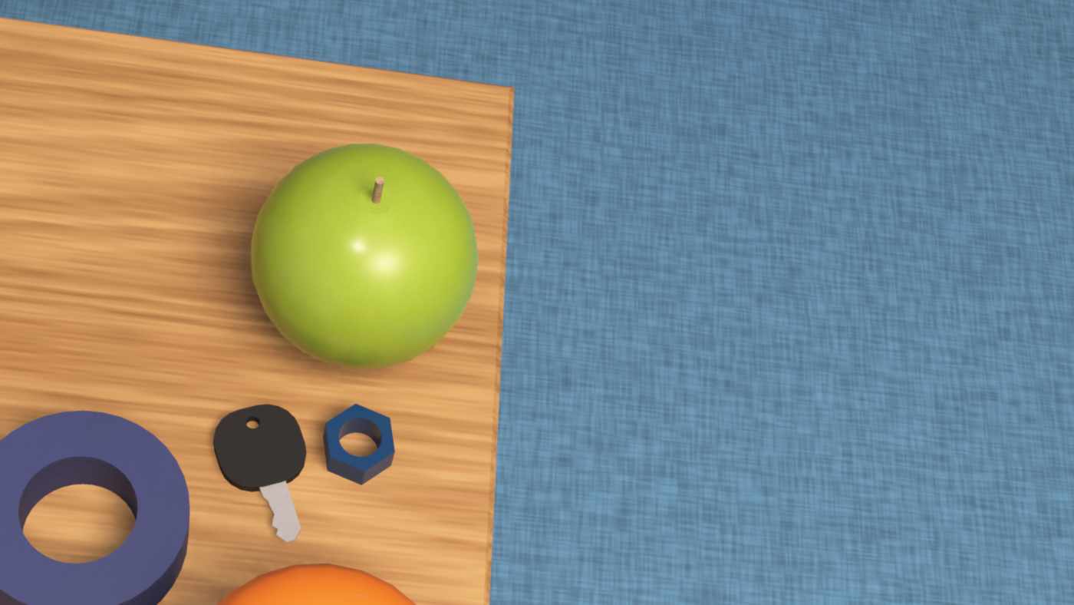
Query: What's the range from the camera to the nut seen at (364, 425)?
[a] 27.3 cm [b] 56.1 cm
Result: [b] 56.1 cm
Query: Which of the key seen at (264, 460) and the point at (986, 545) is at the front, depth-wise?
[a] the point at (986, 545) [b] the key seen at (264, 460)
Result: [b] the key seen at (264, 460)
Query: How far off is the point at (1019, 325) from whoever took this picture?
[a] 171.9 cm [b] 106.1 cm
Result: [a] 171.9 cm
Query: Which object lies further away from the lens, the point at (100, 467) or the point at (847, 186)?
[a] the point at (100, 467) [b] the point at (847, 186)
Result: [b] the point at (847, 186)
